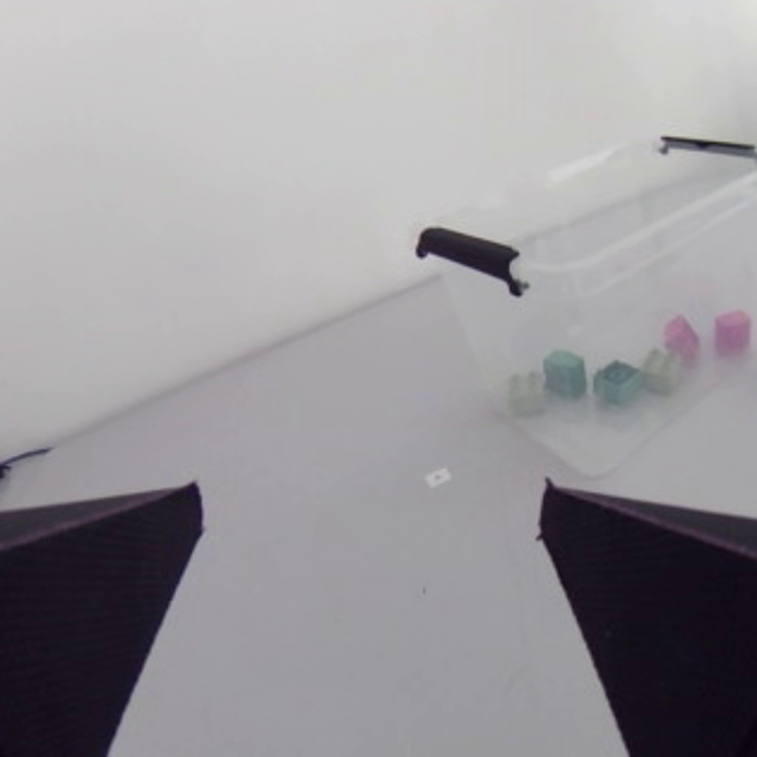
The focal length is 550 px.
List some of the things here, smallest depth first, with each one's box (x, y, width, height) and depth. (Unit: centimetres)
- teal cube: [594, 360, 50, 46], 33.5 cm
- pink cube: [663, 315, 36, 50], 34.5 cm
- teal cube: [543, 351, 46, 48], 34.5 cm
- green cube: [644, 348, 36, 46], 35.2 cm
- pink cube: [714, 310, 36, 46], 38.1 cm
- green cube: [507, 372, 39, 44], 41.1 cm

